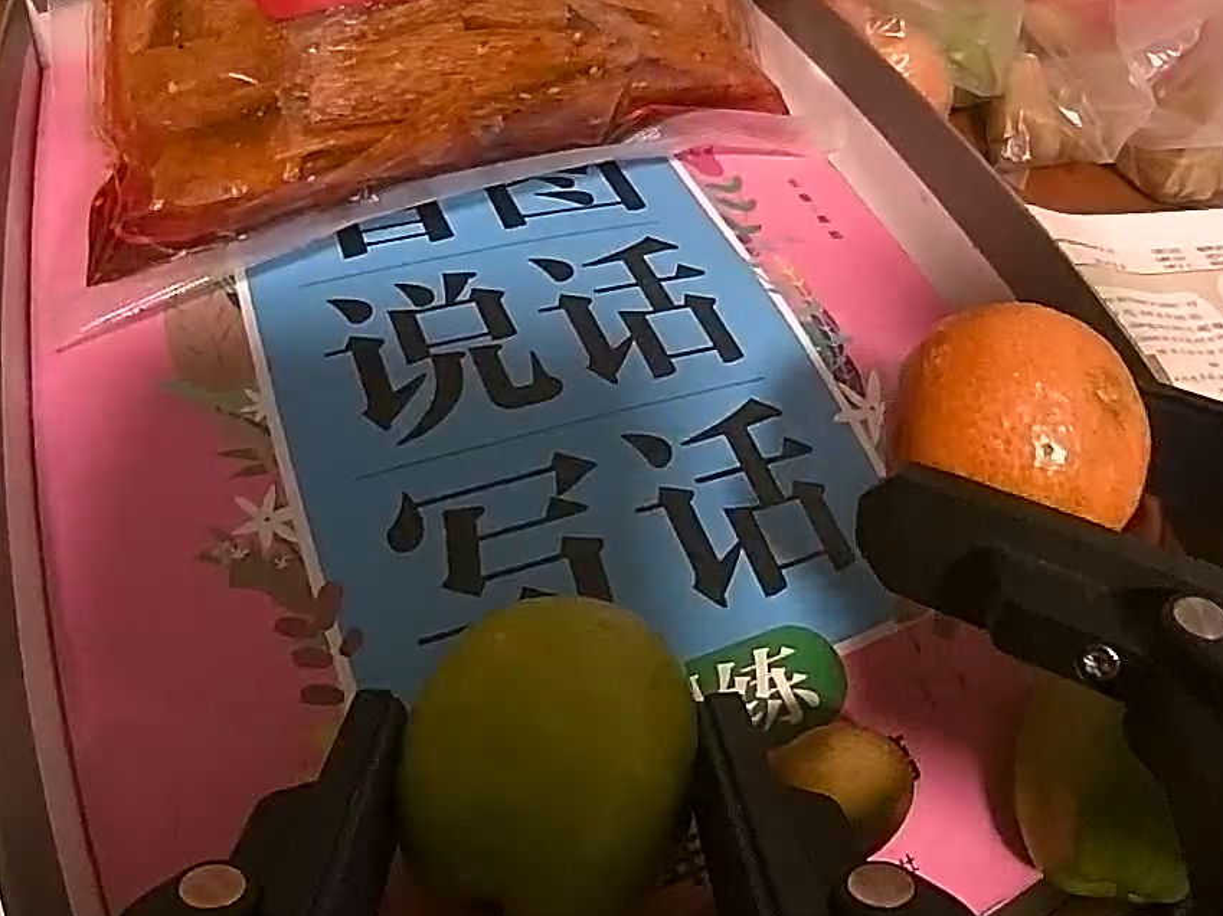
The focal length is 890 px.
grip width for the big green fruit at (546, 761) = 0.035 meters
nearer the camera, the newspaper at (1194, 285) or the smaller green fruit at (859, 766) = the smaller green fruit
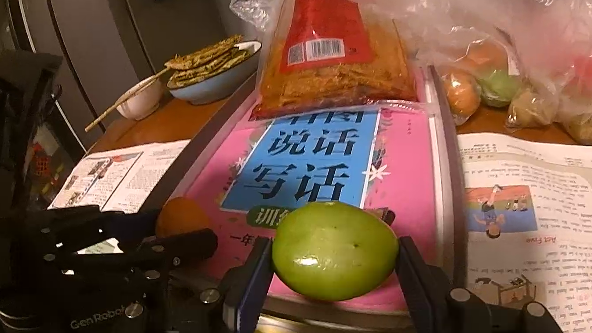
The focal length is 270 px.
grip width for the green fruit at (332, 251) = 0.050 meters
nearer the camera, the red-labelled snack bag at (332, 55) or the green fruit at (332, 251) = the green fruit
